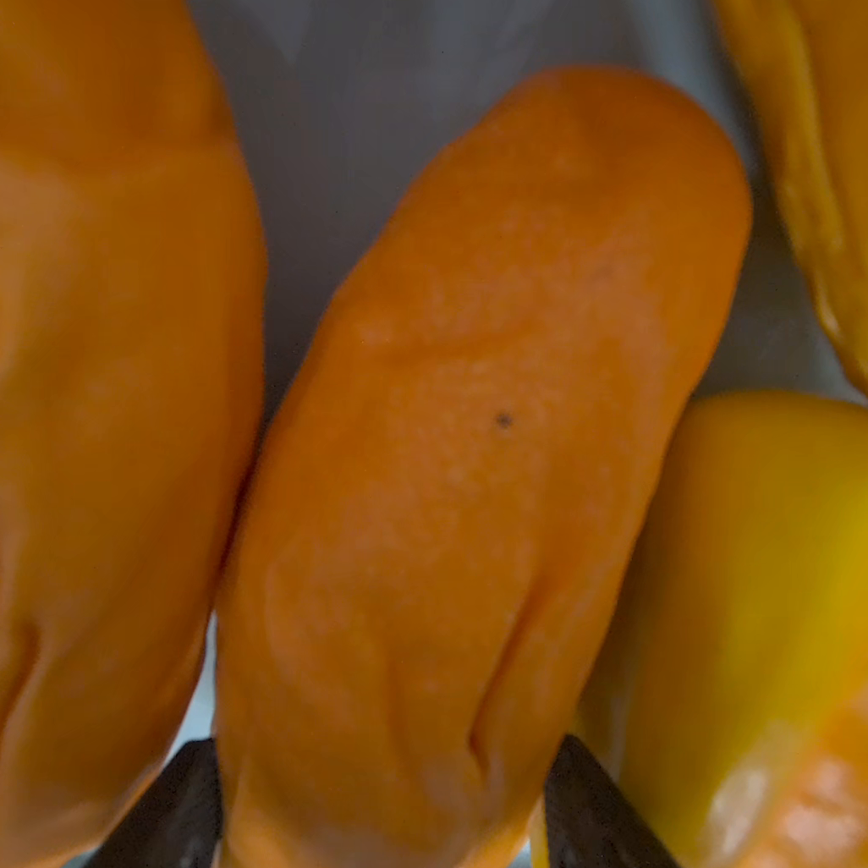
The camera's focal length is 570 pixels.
need to line up on the orange mango at (448, 467), how much each way
Reply in plain English.

Slide 0.007 m to the right and 0.060 m up.

What's the range from the camera to the orange mango at (448, 467)? Reply in plain English.

That's 0.058 m.

